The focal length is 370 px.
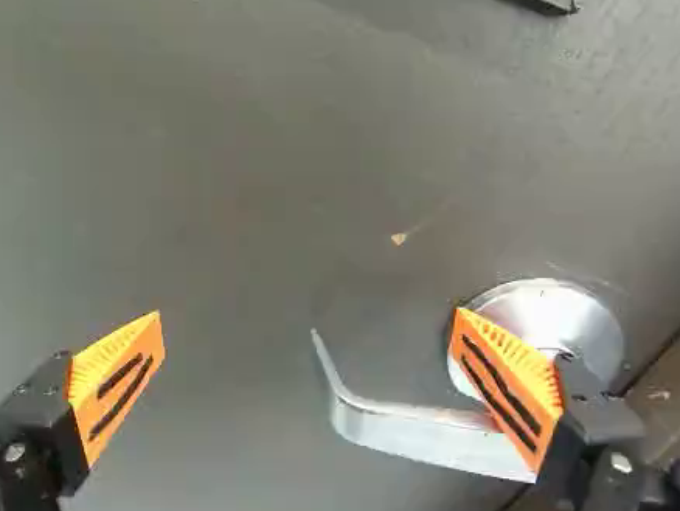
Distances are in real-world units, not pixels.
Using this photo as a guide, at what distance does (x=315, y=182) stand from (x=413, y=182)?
0.158ft

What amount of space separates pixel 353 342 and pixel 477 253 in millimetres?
84

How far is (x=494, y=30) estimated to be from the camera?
0.523 ft

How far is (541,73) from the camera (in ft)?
0.545

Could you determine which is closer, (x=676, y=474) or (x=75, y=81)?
(x=676, y=474)

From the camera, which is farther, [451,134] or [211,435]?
[211,435]

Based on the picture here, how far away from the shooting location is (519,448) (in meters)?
0.134

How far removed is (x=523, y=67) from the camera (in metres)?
0.165

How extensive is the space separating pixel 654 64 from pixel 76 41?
0.261m

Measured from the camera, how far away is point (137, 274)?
20.9 cm

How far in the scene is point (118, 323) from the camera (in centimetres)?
22.2

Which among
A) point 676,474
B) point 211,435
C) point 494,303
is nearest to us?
point 676,474

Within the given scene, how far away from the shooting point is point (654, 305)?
0.206 m

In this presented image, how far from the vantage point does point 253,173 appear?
18.5 centimetres

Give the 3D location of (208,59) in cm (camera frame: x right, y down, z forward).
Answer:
(-6.2, -9.3, 16.5)

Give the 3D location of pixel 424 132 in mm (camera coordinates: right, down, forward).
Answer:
(39, -58, 176)

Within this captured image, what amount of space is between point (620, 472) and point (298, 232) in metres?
0.149

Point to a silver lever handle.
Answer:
[418,432]
